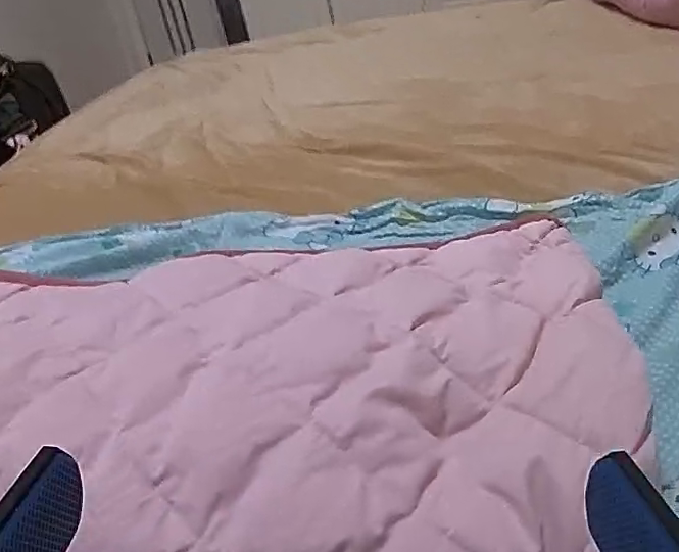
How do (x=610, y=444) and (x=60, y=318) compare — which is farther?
(x=60, y=318)

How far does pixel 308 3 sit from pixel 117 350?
2.558 m

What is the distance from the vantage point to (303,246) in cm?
61.0

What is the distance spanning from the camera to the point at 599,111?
0.803 m

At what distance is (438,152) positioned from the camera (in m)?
0.748

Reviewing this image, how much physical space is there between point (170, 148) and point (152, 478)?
83.5 centimetres

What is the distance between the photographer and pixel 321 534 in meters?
0.243

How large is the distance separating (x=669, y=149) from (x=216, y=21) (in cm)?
272.1

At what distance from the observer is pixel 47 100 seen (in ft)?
7.383

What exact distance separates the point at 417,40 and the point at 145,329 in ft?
3.925

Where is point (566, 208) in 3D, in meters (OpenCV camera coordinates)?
(0.218, -0.065, 0.575)

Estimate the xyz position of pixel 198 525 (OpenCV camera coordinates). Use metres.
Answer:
(-0.062, 0.111, 0.258)

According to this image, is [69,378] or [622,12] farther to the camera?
[622,12]

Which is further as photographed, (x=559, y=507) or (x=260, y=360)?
(x=260, y=360)

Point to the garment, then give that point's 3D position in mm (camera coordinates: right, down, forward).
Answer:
[258, 420], at (-38, 69, 293)

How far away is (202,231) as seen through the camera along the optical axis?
0.675m

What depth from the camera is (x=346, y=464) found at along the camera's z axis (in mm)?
269

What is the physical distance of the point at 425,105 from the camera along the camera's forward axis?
94.6 centimetres
